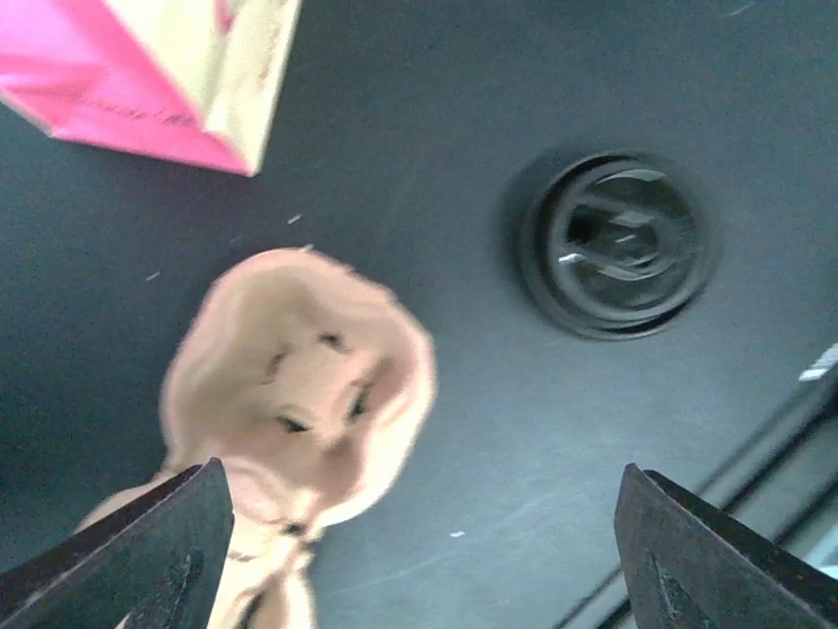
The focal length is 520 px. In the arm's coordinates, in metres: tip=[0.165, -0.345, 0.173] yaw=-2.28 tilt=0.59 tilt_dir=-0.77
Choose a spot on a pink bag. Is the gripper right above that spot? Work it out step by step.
Pink bag: pixel (170, 79)
Going straight down, the gripper lands at: (413, 438)
Offset right in the image ≈ -0.086 m
Offset up in the image ≈ 0.126 m
Image right, in the arm's axes = (cos(yaw), sin(yaw)) = (cos(-2.28), sin(-2.28)) = (-0.651, -0.759)
Image up, in the arm's axes = (-sin(yaw), cos(yaw)) = (0.759, -0.651)
Move = offset right × image right + offset up × image up = -0.086 × (-0.651, -0.759) + 0.126 × (0.759, -0.651) = (0.152, -0.017) m
New position = tip + move = (0.165, -0.345) + (0.152, -0.017) = (0.317, -0.362) m
Distance to move = √(0.152² + (-0.017)²) = 0.153 m
Lined up (within 0.02 m)? 0.153 ≥ 0.02, so no
